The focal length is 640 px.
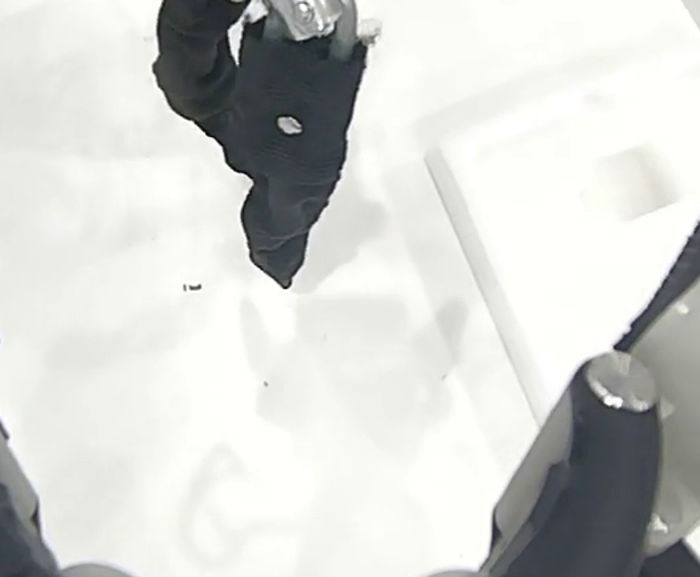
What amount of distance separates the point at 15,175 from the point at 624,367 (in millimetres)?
440

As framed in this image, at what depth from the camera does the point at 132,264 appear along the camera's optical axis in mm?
421

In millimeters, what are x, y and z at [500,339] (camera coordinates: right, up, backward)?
(94, -32, -425)

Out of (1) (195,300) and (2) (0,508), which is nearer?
(2) (0,508)

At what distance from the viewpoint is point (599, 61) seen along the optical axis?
1.411 ft

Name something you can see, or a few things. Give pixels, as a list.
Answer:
- black cable [280,132]

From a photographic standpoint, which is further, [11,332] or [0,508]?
[11,332]

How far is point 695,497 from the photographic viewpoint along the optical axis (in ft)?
0.277

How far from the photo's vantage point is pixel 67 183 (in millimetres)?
422

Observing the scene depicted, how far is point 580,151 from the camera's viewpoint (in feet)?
1.309

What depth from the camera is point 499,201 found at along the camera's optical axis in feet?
1.289

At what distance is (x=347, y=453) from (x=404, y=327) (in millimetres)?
87

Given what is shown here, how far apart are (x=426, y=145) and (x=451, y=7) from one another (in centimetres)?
10.5

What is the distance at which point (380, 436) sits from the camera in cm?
41.9

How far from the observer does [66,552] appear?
1.344 ft

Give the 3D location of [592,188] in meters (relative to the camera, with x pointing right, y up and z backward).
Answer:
(0.149, 0.062, -0.399)

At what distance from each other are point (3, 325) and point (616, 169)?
0.414 metres
